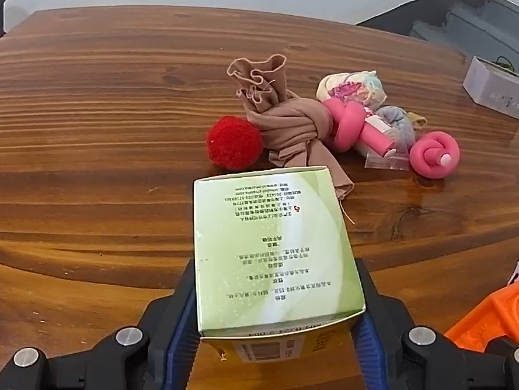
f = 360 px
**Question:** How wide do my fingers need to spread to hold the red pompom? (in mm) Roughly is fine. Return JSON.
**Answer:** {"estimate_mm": 41}

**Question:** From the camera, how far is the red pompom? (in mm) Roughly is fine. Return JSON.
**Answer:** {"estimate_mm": 251}

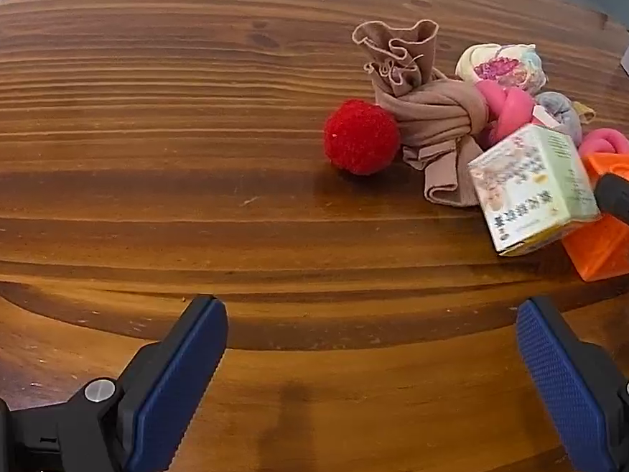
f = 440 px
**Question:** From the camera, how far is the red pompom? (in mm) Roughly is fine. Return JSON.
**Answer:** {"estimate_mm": 225}

